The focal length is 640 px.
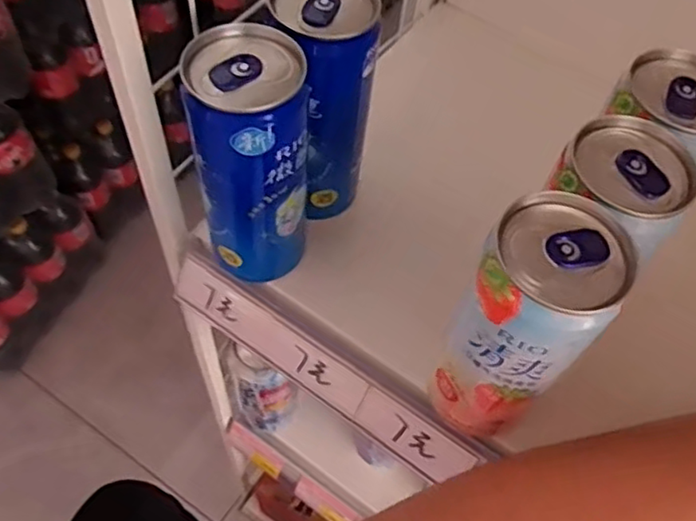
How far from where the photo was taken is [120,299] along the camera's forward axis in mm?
1268

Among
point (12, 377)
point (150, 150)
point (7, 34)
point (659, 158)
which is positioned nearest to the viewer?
point (659, 158)

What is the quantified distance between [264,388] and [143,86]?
0.334 metres

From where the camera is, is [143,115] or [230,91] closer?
[230,91]

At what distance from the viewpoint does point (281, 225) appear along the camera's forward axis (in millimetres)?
334

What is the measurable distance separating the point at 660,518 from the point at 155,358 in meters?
1.136

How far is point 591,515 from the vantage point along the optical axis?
257 millimetres

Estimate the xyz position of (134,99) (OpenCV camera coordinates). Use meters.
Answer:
(-0.100, -0.076, 0.299)

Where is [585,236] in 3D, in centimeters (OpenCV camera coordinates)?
(8.9, -0.9, 23.8)

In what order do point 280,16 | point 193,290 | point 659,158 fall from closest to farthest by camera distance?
point 659,158
point 280,16
point 193,290

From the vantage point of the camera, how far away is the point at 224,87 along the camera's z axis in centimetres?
26.7

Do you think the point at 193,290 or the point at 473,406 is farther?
the point at 193,290

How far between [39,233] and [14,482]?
45.5cm

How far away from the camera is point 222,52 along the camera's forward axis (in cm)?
27.9

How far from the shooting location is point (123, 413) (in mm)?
1242

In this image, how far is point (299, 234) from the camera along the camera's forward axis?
370mm

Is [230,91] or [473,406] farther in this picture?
[473,406]

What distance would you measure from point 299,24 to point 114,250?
42.71 inches

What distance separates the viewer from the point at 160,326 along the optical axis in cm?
126.9

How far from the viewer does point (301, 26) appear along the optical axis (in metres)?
0.295

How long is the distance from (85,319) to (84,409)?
0.173 meters

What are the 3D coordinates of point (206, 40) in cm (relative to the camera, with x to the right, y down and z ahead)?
(-6.1, -9.6, 27.7)

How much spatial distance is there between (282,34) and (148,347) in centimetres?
108.7
